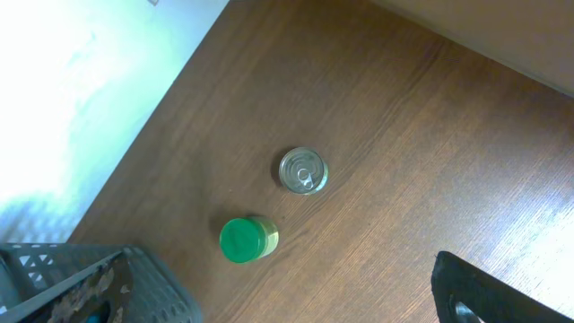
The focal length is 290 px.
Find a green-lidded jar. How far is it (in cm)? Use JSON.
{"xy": [249, 233], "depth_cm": 42.3}
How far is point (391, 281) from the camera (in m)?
0.429
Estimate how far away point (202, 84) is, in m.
0.594
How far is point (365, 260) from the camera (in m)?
0.445
